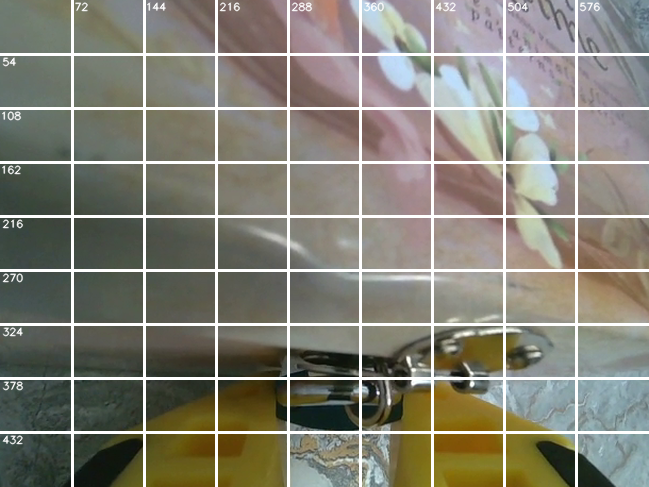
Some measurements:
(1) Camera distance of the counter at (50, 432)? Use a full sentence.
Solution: From the viewpoint of this photo, the counter at (50, 432) is 8.3 centimetres away.
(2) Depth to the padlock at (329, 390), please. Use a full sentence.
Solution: Measured from the camera, the padlock at (329, 390) is 7.2 centimetres away.
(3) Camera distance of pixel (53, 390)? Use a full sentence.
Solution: Pixel (53, 390) sits 8.6 centimetres from the camera.
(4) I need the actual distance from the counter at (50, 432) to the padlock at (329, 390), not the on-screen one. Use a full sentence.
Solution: The distance separating the counter at (50, 432) and the padlock at (329, 390) is roughly 5.8 centimetres.
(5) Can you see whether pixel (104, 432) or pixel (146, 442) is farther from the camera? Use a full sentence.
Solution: Of pixel (104, 432) and pixel (146, 442), the one sitting further away is pixel (104, 432).
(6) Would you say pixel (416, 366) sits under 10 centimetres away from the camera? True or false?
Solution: True
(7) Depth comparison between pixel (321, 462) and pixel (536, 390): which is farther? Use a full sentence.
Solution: Of pixel (321, 462) and pixel (536, 390), the more remote from the camera is pixel (536, 390).
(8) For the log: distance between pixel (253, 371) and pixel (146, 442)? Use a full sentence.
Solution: A string stretched from pixel (253, 371) to pixel (146, 442) would measure 4.3 centimetres.
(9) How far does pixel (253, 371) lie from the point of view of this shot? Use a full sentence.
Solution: The camera's distance to pixel (253, 371) comes out to 10.5 centimetres.
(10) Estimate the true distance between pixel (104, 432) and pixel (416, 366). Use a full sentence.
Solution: From pixel (104, 432) to pixel (416, 366) it is 6.8 centimetres.
